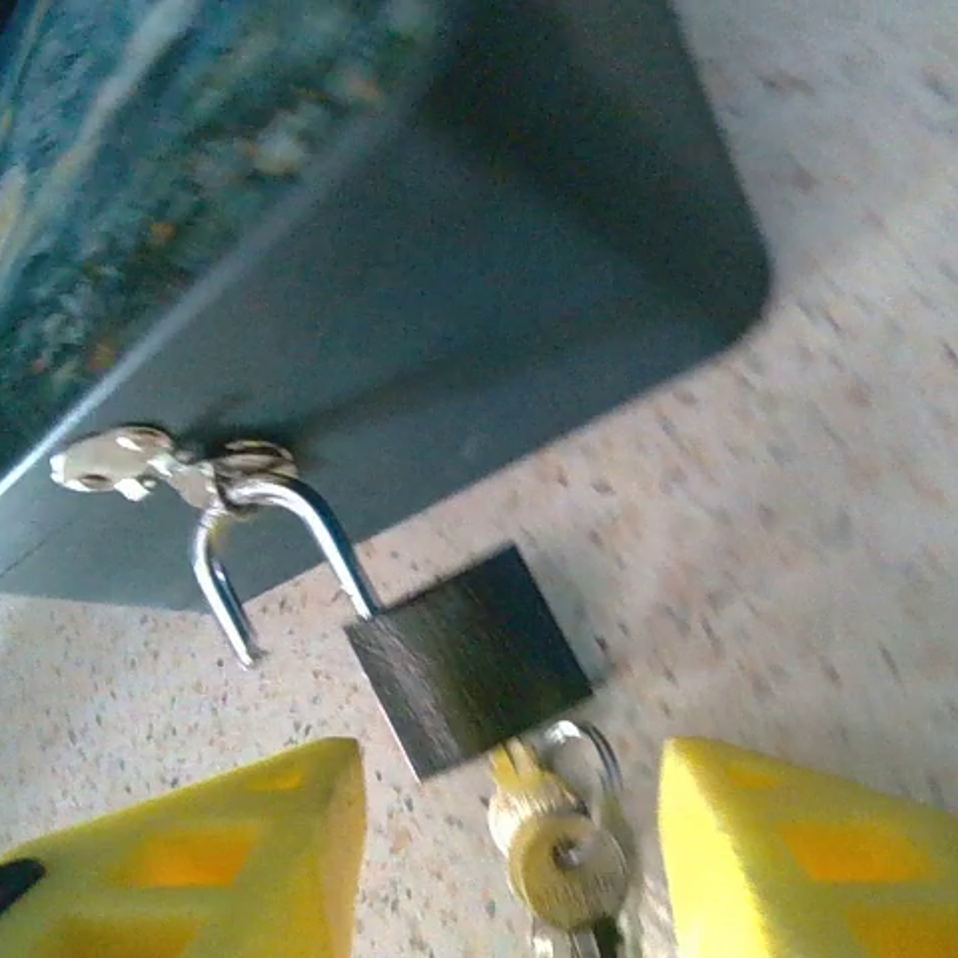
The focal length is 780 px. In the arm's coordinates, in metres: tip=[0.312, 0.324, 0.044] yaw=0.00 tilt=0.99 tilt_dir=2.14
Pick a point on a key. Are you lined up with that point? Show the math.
Key: pixel (557, 859)
Spot straight below the gripper: (658, 768)
Error right in the picture ≈ -0.015 m
Error up in the picture ≈ -0.013 m
Picture right, in the arm's axes = (cos(yaw), sin(yaw)) = (cos(0.00), sin(0.00)) = (1.000, 0.000)
Picture up, in the arm's axes = (-sin(yaw), cos(yaw)) = (0.000, 1.000)
Move = error right × picture right + error up × picture up = -0.015 × (1.000, 0.000) + (-0.013) × (0.000, 1.000) = (-0.015, -0.013) m
Goal = tip + move = (0.312, 0.324) + (-0.015, -0.013) = (0.297, 0.311) m
Length of the move = √((-0.015)² + (-0.013)²) = 0.01985 m
Lined up (within 0.02 m)? 0.01985 < 0.02, so yes
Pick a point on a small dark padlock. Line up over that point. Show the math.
Small dark padlock: pixel (468, 659)
Spot straight below the gripper: (658, 768)
Error right in the picture ≈ -0.020 m
Error up in the picture ≈ 0.016 m
Picture right, in the arm's axes = (cos(yaw), sin(yaw)) = (cos(0.00), sin(0.00)) = (1.000, 0.000)
Picture up, in the arm's axes = (-sin(yaw), cos(yaw)) = (0.000, 1.000)
Move = error right × picture right + error up × picture up = -0.020 × (1.000, 0.000) + 0.016 × (0.000, 1.000) = (-0.020, 0.016) m
Goal = tip + move = (0.312, 0.324) + (-0.020, 0.016) = (0.292, 0.340) m
Length of the move = √((-0.020)² + 0.016²) = 0.026 m
Lined up before moving (within 0.02 m)? 0.026 ≥ 0.02, so no
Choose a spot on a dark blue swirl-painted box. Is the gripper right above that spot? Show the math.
Dark blue swirl-painted box: pixel (358, 260)
Spot straight below the gripper: (658, 768)
Error right in the picture ≈ 0.002 m
Error up in the picture ≈ 0.056 m
Picture right, in the arm's axes = (cos(yaw), sin(yaw)) = (cos(0.00), sin(0.00)) = (1.000, 0.000)
Picture up, in the arm's axes = (-sin(yaw), cos(yaw)) = (0.000, 1.000)
Move = error right × picture right + error up × picture up = 0.002 × (1.000, 0.000) + 0.056 × (0.000, 1.000) = (0.002, 0.056) m
Goal = tip + move = (0.312, 0.324) + (0.002, 0.056) = (0.314, 0.380) m
Length of the move = √(0.002² + 0.056²) = 0.056 m
Lined up (within 0.02 m)? 0.056 ≥ 0.02, so no
